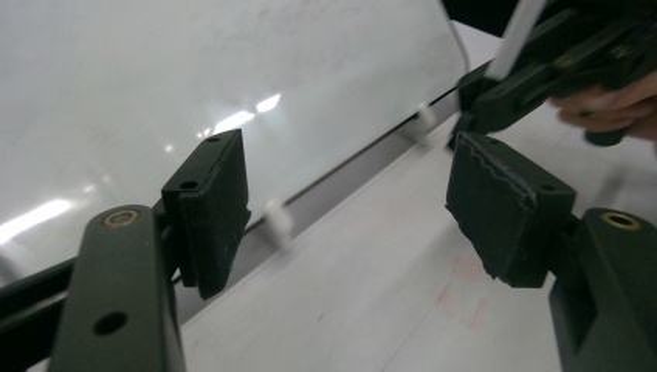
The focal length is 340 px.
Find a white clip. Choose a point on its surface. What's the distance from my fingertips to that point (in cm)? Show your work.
Where the fingertips would meet: at (343, 171), depth ≈ 10.8 cm
White clip: at (279, 220), depth ≈ 20.5 cm
Ahead = object depth - fingertip depth = 20.5 - 10.8 = 9.7 cm
Right of the fingertips ≈ -3.5 cm
Down from the fingertips ≈ 2.6 cm
Total distance = √(ahead² + right² + down²) = √(9.7² + (-3.5)² + 2.6²) = 10.6 cm
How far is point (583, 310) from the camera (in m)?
0.07
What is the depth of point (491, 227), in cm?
8.8
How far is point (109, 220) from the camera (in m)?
0.07
